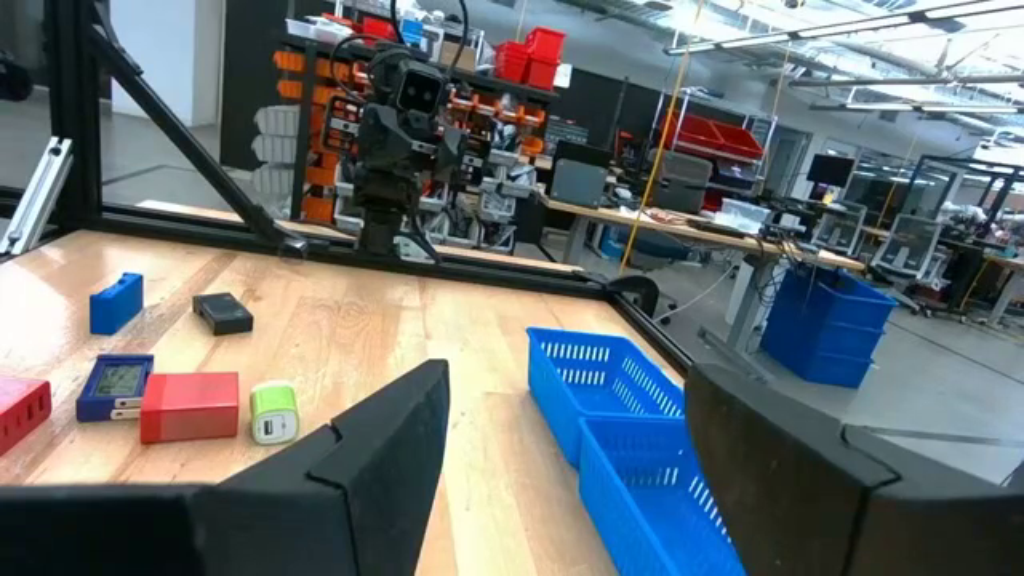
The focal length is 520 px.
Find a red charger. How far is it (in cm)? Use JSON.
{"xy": [189, 400], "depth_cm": 33.7}
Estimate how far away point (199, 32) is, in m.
4.121
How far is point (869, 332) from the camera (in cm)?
298.3
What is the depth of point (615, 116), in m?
4.771
